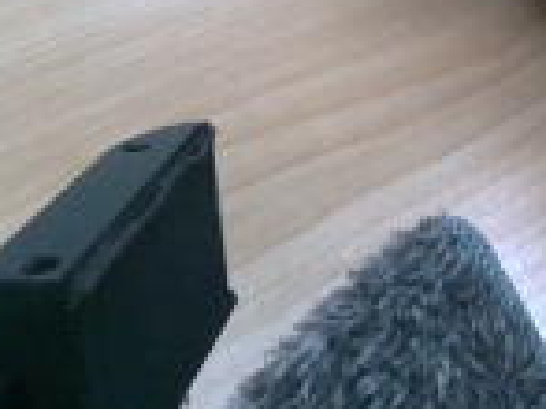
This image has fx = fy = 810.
Input: From this vantage point, how far off is the spot at pixel [180, 161]?
Output: The camera is 9.6 cm from the spot at pixel [180, 161].
Input: If I'm looking through this camera, how far away is the spot at pixel [443, 407]?
Output: About 14.6 cm.
Input: Estimate how far the spot at pixel [365, 187] lies from the spot at pixel [180, 113] in the physical scene.
Output: Approximately 5.3 cm.
Input: how far away is the spot at pixel [365, 187] from the camera in this shot
Output: Close to 20.2 cm.
Input: What is the depth value of the spot at pixel [180, 113]?
Output: 21.9 cm, roughly.
